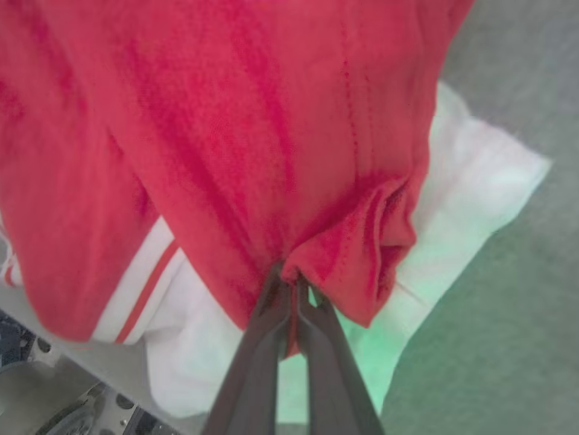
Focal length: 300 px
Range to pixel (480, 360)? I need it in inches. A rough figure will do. around 5 inches
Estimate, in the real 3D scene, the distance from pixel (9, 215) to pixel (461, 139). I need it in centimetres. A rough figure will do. around 19 centimetres
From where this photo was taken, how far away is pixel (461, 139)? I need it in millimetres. around 97 millimetres
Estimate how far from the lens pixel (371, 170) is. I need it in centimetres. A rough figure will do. around 10 centimetres
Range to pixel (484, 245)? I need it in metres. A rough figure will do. around 0.11 metres
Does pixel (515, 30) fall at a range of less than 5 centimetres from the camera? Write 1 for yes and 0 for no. 0
